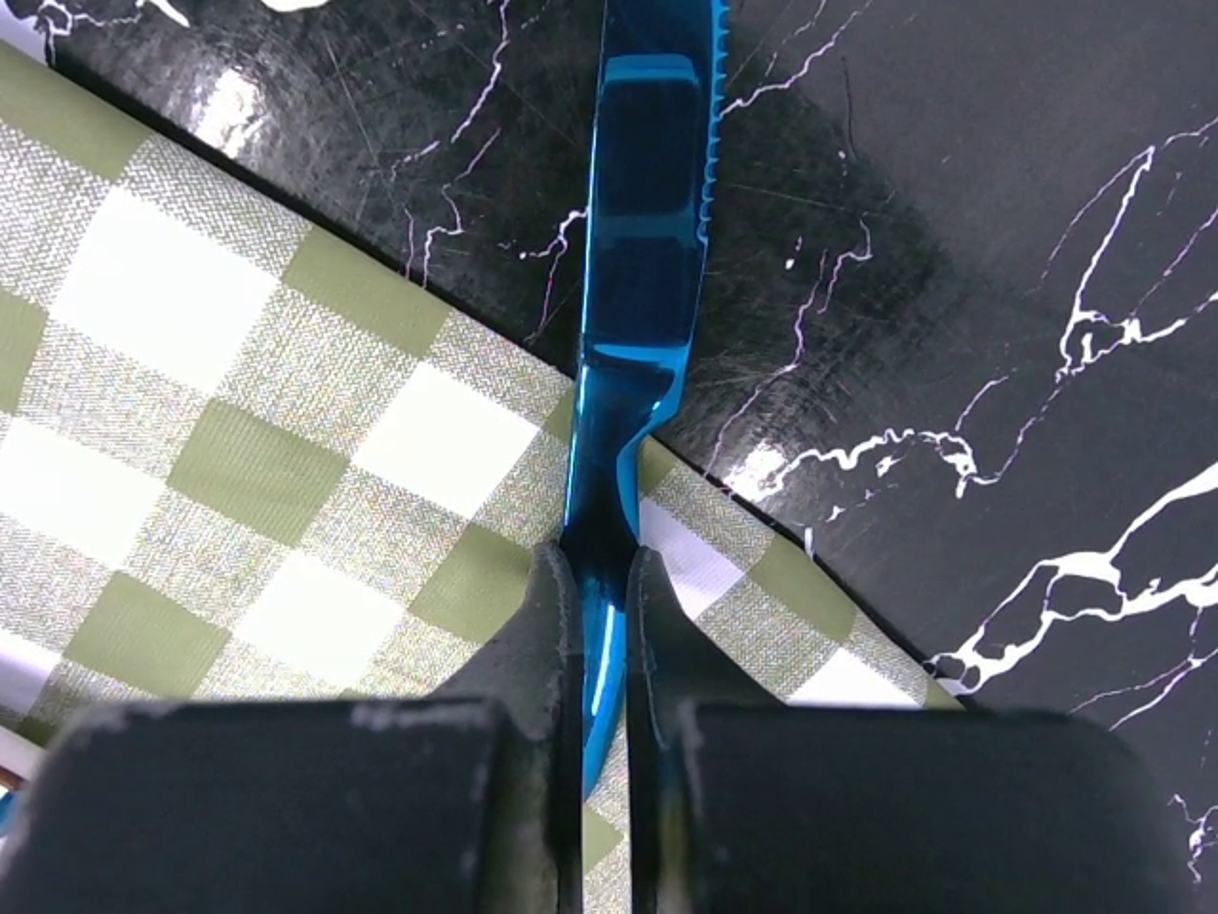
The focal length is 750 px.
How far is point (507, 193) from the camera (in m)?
0.12
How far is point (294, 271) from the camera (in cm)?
12.0
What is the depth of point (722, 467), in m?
0.15
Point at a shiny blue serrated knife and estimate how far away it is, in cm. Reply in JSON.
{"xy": [661, 46], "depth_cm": 11.3}
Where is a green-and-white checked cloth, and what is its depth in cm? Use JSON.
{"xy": [280, 475], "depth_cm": 13.5}
